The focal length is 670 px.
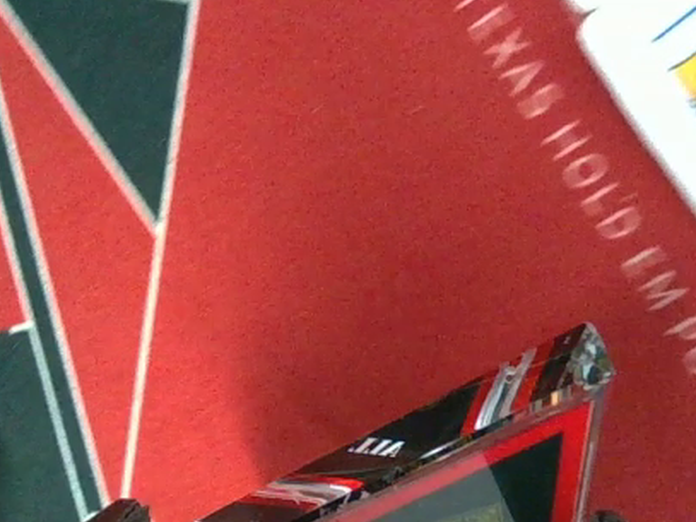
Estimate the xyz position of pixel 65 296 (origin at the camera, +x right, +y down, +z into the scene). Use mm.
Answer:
(-51, 7, 122)

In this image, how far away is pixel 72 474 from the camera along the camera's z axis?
125mm

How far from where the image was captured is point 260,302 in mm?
119

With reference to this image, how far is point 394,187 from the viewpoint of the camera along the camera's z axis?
11.6 centimetres

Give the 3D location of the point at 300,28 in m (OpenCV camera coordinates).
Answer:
(-0.008, -0.039, 0.116)

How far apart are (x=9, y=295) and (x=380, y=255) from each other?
69mm

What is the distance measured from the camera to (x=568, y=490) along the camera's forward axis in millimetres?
85

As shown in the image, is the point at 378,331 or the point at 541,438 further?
the point at 378,331

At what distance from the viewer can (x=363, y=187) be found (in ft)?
0.382

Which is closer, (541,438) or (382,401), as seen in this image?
(541,438)

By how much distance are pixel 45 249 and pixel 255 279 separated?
3.9cm

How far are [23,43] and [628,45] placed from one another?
0.103 metres

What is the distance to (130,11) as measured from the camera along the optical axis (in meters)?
0.118

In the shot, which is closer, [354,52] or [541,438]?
[541,438]

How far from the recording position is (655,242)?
0.113 meters

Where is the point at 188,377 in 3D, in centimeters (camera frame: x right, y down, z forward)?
(-2.9, 2.1, 12.1)

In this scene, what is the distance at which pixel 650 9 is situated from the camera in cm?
11.0

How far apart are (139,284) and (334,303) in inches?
1.39

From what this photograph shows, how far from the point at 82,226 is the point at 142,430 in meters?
0.039

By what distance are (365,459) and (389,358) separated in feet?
0.068

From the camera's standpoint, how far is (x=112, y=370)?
12.2cm
